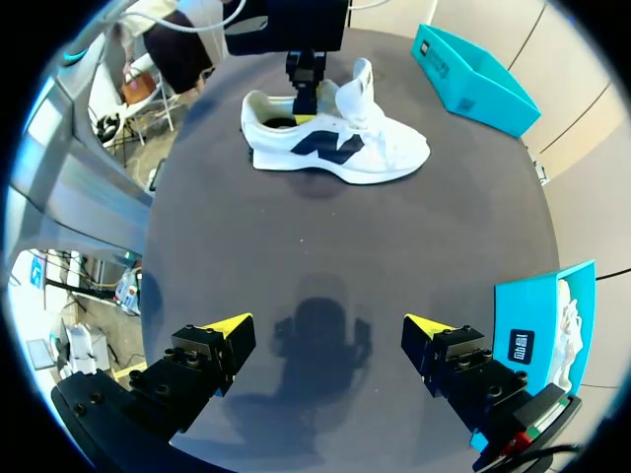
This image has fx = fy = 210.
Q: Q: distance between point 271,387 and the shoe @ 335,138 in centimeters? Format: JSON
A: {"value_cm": 35.8}
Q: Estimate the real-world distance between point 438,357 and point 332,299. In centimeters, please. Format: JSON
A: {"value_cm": 20.8}
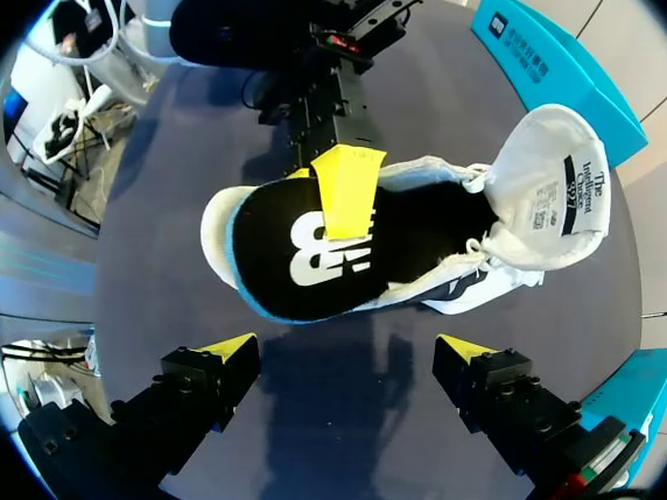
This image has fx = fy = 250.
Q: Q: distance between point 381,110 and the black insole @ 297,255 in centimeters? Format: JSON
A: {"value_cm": 23.7}
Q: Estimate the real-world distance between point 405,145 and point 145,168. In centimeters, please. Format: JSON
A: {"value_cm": 32.5}
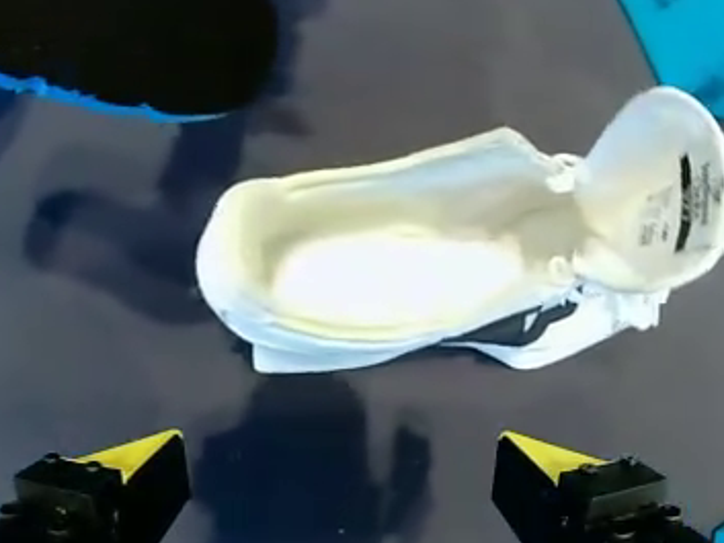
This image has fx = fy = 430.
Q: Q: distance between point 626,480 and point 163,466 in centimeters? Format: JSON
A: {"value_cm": 10.5}
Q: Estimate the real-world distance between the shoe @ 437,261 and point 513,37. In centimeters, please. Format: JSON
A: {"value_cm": 22.6}
